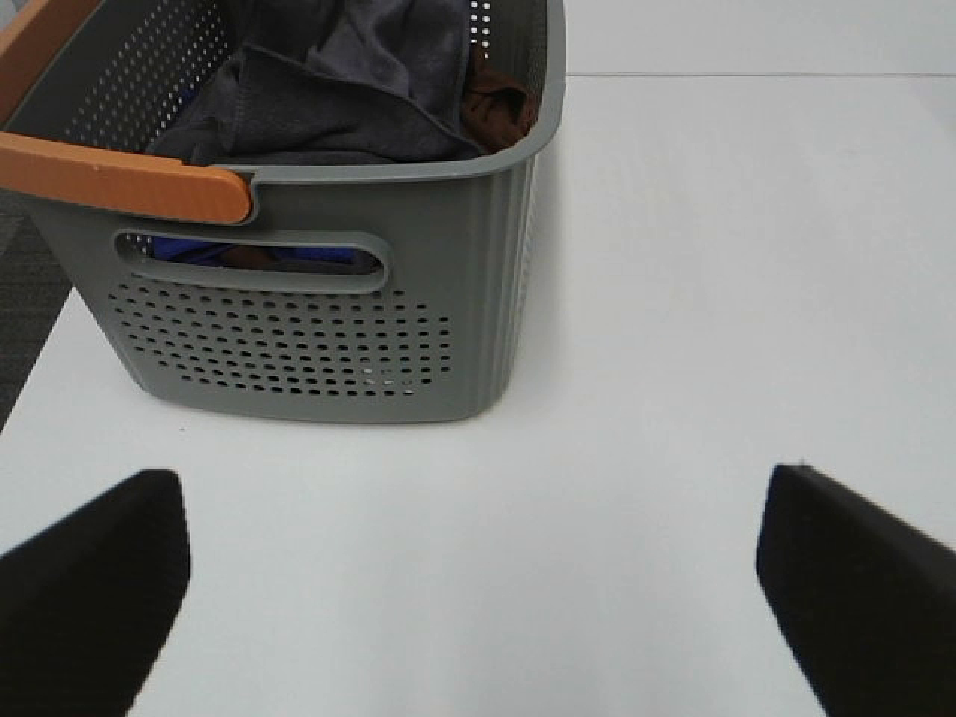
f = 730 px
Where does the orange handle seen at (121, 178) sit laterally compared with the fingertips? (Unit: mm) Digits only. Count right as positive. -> -133
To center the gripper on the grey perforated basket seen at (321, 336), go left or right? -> left
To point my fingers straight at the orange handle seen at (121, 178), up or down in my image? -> up
